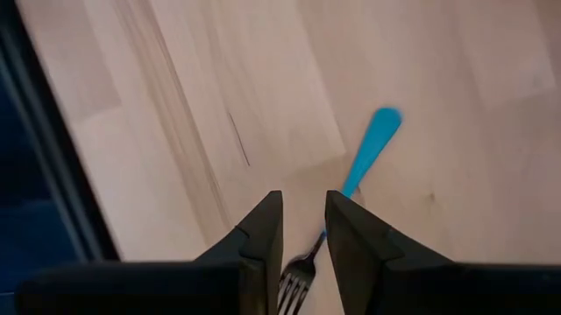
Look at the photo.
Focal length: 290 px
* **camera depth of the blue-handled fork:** 194mm
